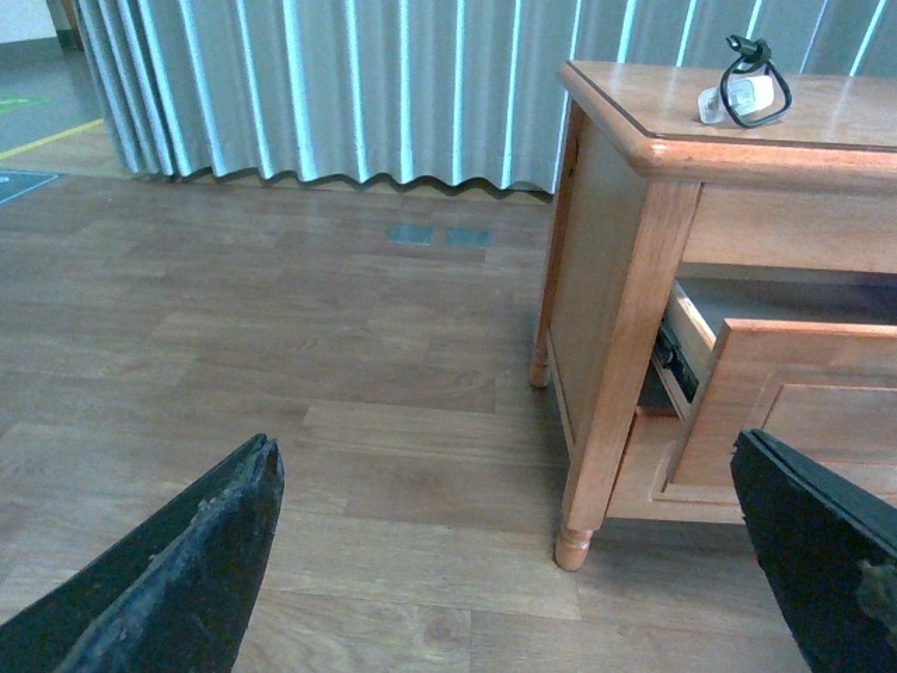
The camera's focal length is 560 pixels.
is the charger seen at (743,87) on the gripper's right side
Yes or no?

Yes

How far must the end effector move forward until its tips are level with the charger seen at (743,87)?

346 mm

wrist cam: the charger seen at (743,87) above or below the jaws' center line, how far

Up 29 mm

